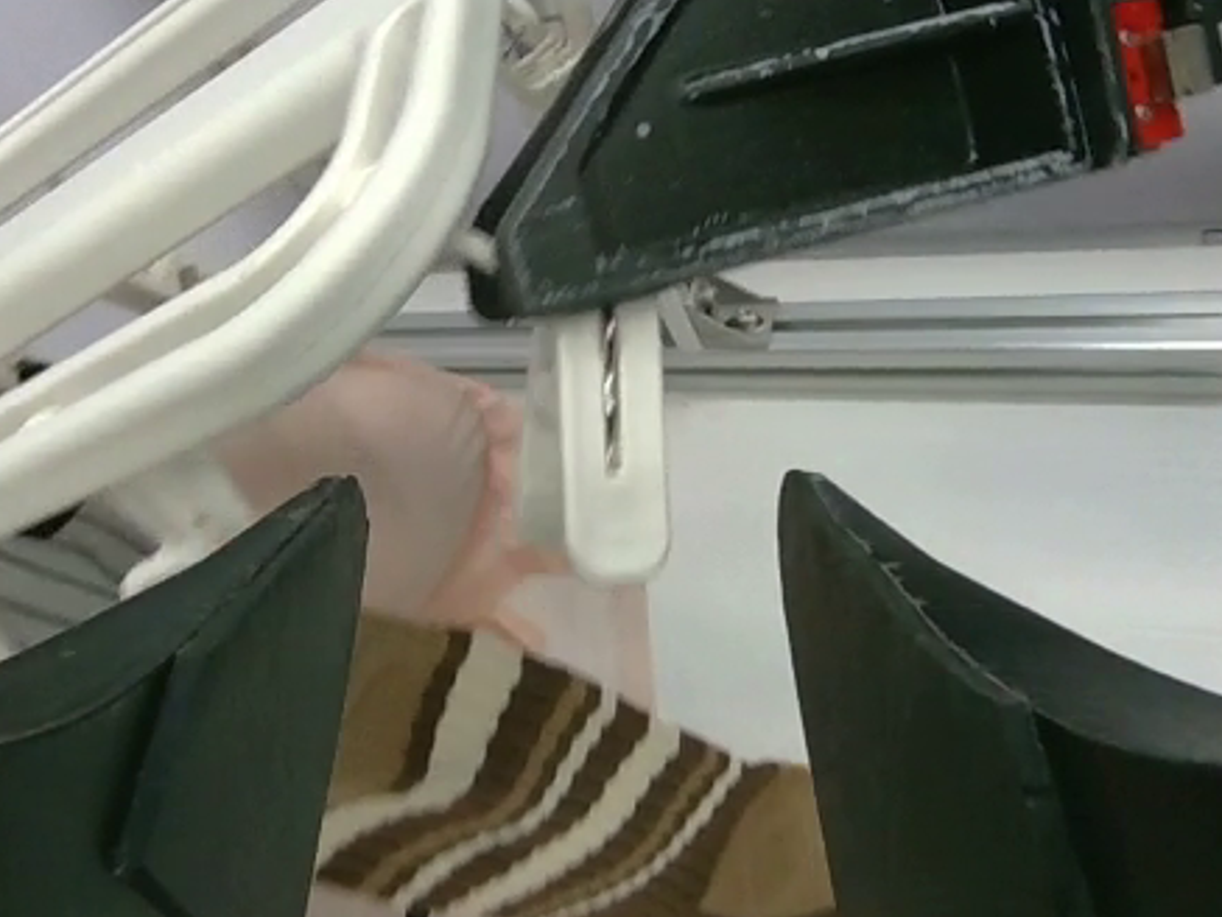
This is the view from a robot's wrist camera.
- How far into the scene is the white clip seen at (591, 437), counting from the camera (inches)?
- 5.7 inches
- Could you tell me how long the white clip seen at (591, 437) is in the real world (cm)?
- 3.5 centimeters
